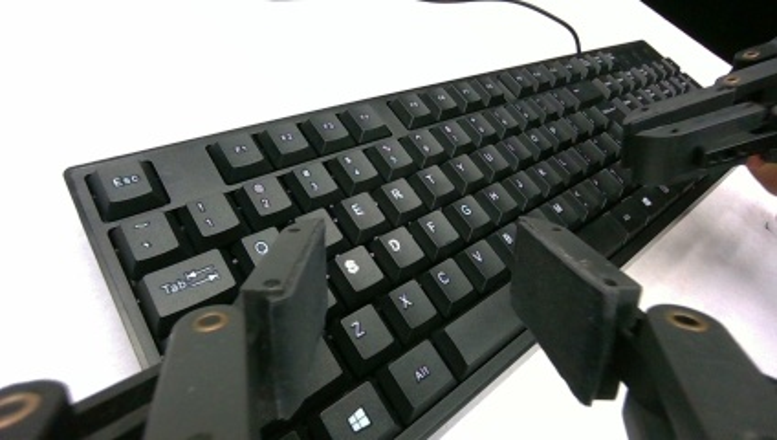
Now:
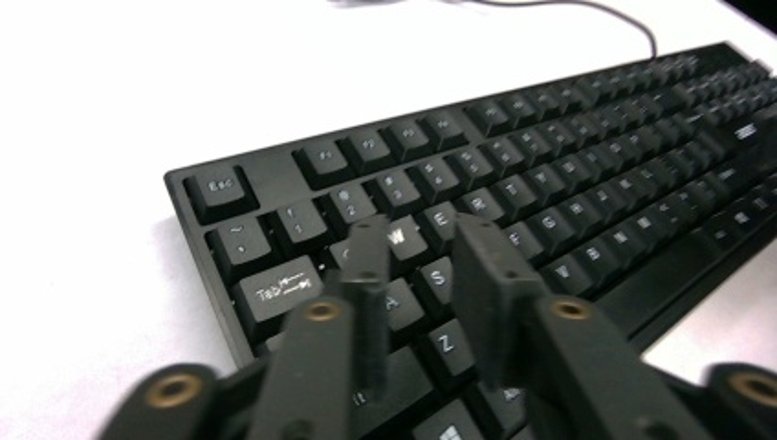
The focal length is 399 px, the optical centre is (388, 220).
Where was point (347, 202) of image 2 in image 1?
[261, 195]
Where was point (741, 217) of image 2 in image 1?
[645, 201]
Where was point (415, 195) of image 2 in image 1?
[332, 186]
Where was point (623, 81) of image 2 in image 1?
[545, 76]
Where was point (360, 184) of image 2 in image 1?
[276, 177]
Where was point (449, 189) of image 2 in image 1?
[368, 180]
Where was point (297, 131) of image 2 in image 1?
[219, 125]
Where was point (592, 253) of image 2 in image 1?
[507, 238]
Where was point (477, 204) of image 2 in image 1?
[395, 194]
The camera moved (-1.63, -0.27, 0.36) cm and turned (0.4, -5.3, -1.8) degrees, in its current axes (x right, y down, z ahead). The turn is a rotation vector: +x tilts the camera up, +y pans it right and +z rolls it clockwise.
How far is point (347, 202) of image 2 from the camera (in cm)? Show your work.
In image 1: (261, 195)
Lens distortion: small
With the camera's turn undone = (261, 195) rotated by (-0.4, 5.3, 1.8) degrees = (301, 195)
Shift in x = 301 - 347 = -46 px
Pixels from centre = 301 - 388 = -87 px
Depth = (focal length * move right - pixels from centre * move ahead) / shift = (399 * (-1.63) - (-87) * 0.36) / (-46) = (-650.37 - (-31.32)) / (-46) = -619.05 / (-46) = 13.5 cm
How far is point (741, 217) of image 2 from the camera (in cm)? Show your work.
In image 1: (645, 201)
Lens distortion: small
With the camera's turn undone = (645, 201) rotated by (-0.4, 5.3, 1.8) degrees = (701, 212)
Shift in x = 701 - 741 = -40 px
Pixels from centre = 701 - 388 = 313 px
Depth = (focal length * move right - pixels from centre * move ahead) / shift = (399 * (-1.63) - 313 * 0.36) / (-40) = (-650.37 - 112.68) / (-40) = -763.05 / (-40) = 19.1 cm
